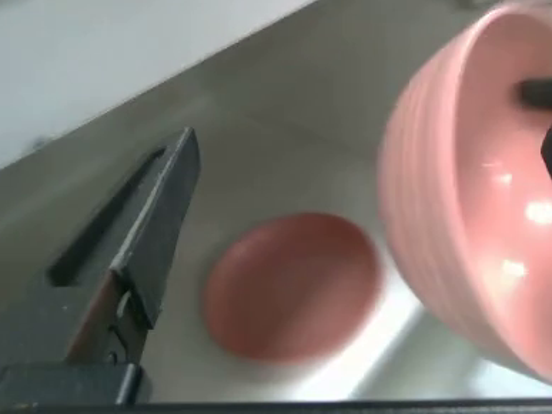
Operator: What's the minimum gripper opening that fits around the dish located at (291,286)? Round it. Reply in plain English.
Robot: The estimated width of the dish located at (291,286) is 0.17m.
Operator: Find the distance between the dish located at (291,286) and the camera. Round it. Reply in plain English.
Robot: The distance from the camera to the dish located at (291,286) is 0.44m.
